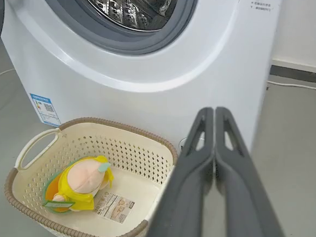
- Depth reading at the yellow plush toy at x=79, y=183?
A. 81.1 centimetres
B. 55.7 centimetres
- B.
- What is the distance between the camera and the cream basket at x=24, y=167?
A. 126.1 centimetres
B. 59.0 centimetres
- B.
- What's the camera depth reading for point x=74, y=1?
A. 21.7 centimetres
B. 57.0 centimetres
C. 92.4 centimetres
D. 35.2 centimetres
- B.
- Could you estimate how far the white washing machine at x=187, y=70 is from the camera?
A. 13.6 centimetres
B. 50.2 centimetres
C. 26.2 centimetres
- B.
- What's the difference between how far point x=103, y=51 is and how far point x=270, y=14 is from the camera?
A. 22.5 centimetres
B. 11.3 centimetres
- A.
- Distance, the yellow plush toy at x=79, y=183 to the white washing machine at x=187, y=70?
A. 52.1 centimetres
B. 30.1 centimetres
C. 17.4 centimetres
D. 90.1 centimetres
- B.
- need distance the cream basket at x=24, y=167 to point x=229, y=97
A. 63.1 centimetres
B. 42.8 centimetres
- B.
